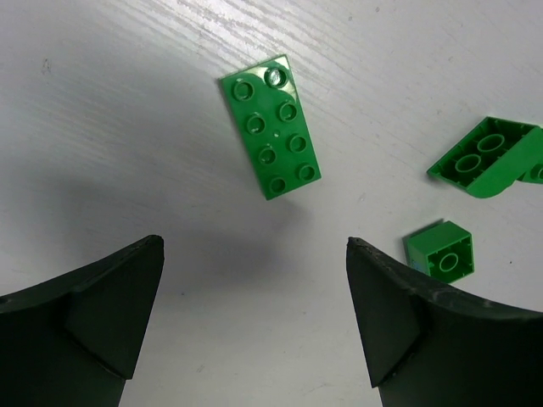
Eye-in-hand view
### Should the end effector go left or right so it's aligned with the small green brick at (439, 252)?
right

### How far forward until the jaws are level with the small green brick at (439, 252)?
around 2.6 centimetres

